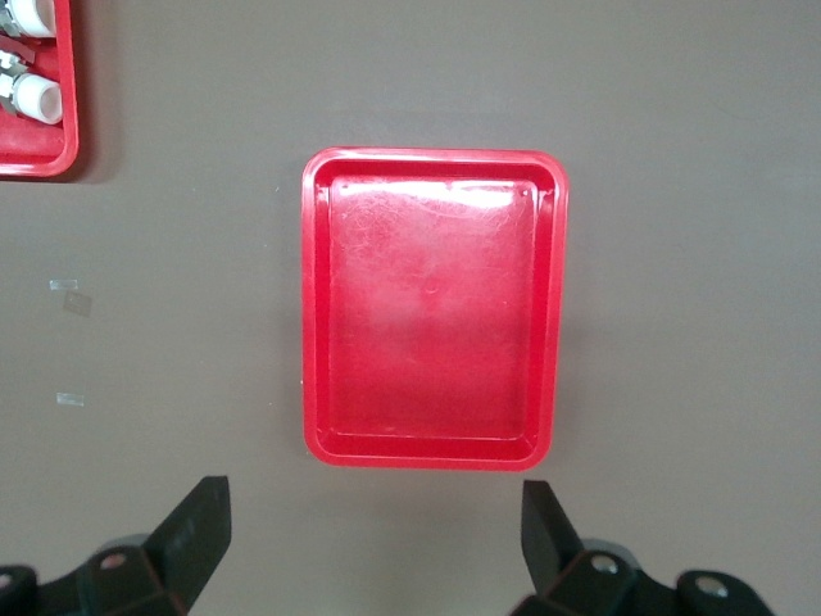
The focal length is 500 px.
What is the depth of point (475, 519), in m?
0.574
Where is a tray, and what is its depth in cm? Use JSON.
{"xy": [434, 247], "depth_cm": 52.7}
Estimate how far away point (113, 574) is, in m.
0.101
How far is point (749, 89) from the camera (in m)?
0.498
